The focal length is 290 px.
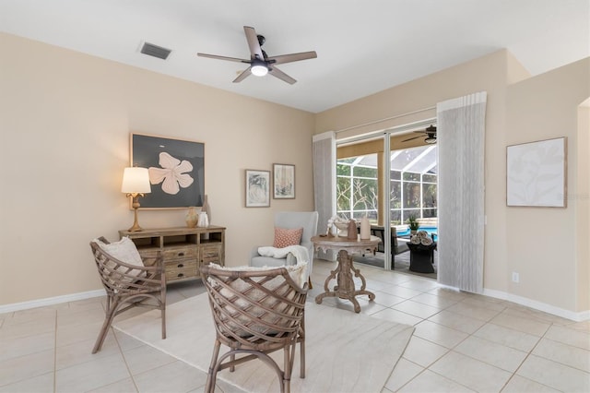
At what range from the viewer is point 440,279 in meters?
4.04

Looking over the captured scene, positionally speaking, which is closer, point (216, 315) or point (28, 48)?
point (216, 315)

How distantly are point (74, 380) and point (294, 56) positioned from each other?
3.23 m

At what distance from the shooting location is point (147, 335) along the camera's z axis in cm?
260

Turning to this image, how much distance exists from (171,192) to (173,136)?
2.80ft

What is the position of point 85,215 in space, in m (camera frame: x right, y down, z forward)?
(-2.64, 0.24, 3.65)

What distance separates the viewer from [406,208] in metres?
4.89

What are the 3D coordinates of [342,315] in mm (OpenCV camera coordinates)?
(503, 1255, 3064)

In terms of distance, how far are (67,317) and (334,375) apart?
2852 millimetres

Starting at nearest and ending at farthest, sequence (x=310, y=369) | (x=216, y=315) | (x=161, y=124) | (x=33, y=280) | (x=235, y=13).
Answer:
(x=216, y=315) → (x=310, y=369) → (x=235, y=13) → (x=33, y=280) → (x=161, y=124)

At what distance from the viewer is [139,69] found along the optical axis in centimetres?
405

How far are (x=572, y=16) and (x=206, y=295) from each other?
5.10m

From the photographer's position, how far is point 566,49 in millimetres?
3715

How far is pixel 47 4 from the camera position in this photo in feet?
8.96

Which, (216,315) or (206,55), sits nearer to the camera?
(216,315)

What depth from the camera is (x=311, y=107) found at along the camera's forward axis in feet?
19.2

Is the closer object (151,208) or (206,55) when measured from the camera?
(206,55)

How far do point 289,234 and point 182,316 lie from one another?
1628 mm

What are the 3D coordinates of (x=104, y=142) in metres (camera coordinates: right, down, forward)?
(-2.49, -0.70, 3.78)

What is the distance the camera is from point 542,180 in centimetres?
319

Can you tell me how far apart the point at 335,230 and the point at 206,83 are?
3049 millimetres

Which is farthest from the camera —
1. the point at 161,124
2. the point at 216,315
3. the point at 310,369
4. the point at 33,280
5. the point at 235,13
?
the point at 161,124

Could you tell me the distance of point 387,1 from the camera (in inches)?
106
